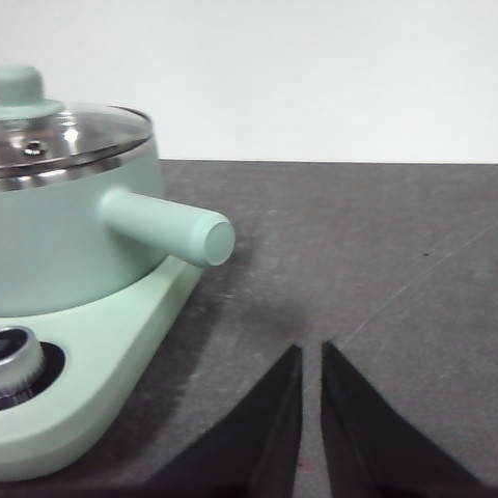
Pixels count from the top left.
**Question:** If the handle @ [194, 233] tows the lid behind it, which way is the pair heading in the image, right or left?
**Answer:** right

**Question:** Suppose the handle and the lid swapped spots. In the image, which side of the lid would the handle then be on: left or right?
**Answer:** left

